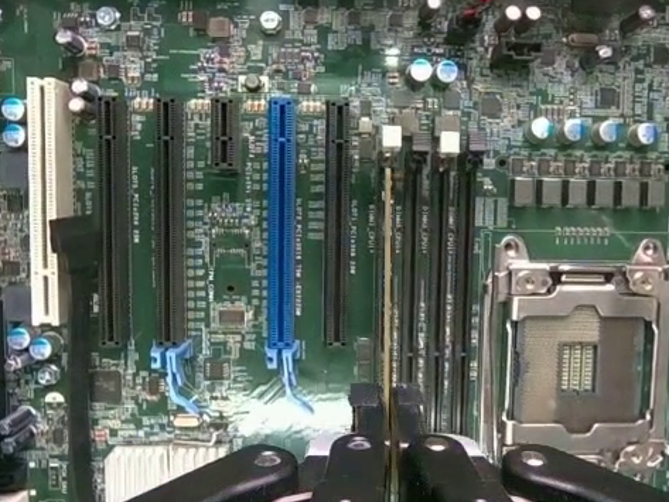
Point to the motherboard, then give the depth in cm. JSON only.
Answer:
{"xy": [238, 239], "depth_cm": 21.2}

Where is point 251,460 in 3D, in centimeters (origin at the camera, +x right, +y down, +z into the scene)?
(-1.5, 3.7, 10.0)

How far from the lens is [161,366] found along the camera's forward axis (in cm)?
20.2

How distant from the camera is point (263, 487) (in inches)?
3.69

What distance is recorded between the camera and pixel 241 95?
207 millimetres

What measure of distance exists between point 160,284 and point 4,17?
11.2cm

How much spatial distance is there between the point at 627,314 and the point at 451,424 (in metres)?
0.08

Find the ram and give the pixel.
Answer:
(388, 297)

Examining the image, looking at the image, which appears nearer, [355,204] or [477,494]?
[477,494]

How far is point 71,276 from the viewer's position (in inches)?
7.63

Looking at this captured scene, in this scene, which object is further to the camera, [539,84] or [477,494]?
[539,84]

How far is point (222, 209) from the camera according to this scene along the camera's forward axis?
8.29 inches

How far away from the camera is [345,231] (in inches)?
8.16

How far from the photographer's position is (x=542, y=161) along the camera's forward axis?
20.8 centimetres

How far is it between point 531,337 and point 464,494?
138 millimetres

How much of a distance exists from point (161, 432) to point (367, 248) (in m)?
0.11

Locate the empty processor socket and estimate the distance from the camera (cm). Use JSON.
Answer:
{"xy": [576, 358], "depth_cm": 21.6}

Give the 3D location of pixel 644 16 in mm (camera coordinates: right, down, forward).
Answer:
(114, -86, 194)

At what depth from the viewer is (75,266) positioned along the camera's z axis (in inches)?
7.54
